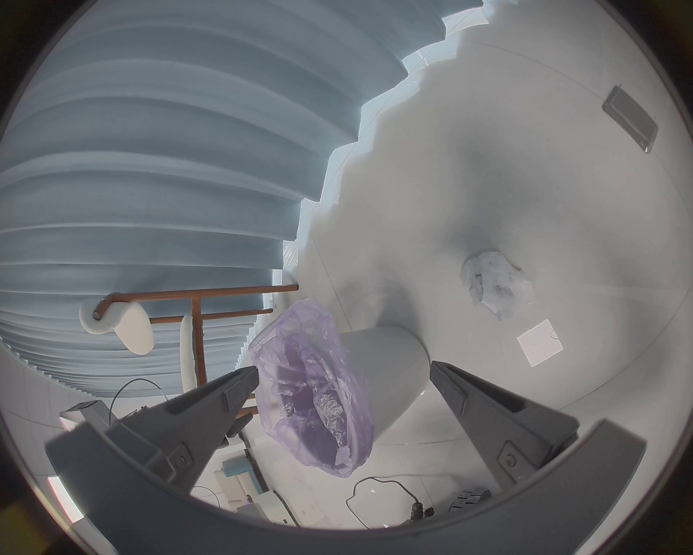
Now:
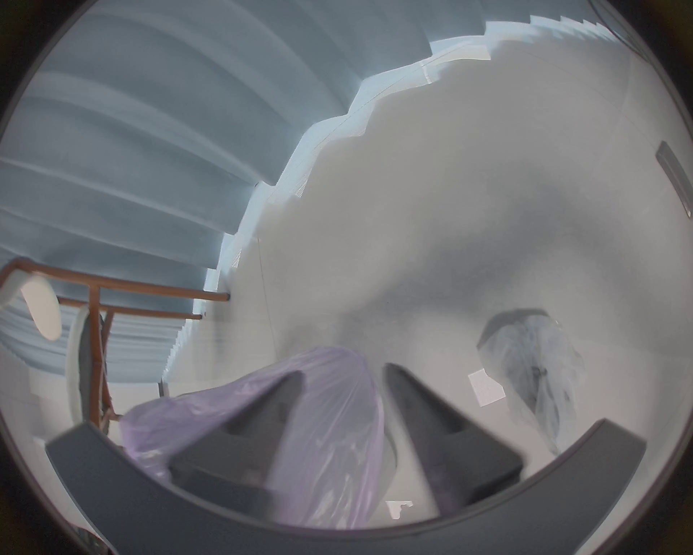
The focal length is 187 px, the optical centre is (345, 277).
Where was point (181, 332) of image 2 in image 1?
[252, 328]
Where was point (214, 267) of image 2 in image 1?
[281, 267]
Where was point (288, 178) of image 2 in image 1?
[327, 193]
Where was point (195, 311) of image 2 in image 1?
[265, 306]
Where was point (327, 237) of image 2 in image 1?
[364, 229]
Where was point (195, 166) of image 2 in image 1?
[256, 198]
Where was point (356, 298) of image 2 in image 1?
[388, 263]
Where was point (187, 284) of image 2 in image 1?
[259, 285]
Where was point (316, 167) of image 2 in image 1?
[344, 182]
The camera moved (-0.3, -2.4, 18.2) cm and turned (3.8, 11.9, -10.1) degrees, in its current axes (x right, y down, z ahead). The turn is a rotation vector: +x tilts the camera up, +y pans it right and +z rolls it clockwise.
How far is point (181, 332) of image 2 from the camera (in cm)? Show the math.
Match in image 1: (252, 328)
Lens distortion: too large to triangulate
Depth by eye ≈ 83.8 cm
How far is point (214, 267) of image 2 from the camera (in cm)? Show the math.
Match in image 1: (281, 267)
Lens distortion: too large to triangulate
Depth by eye ≈ 54.3 cm
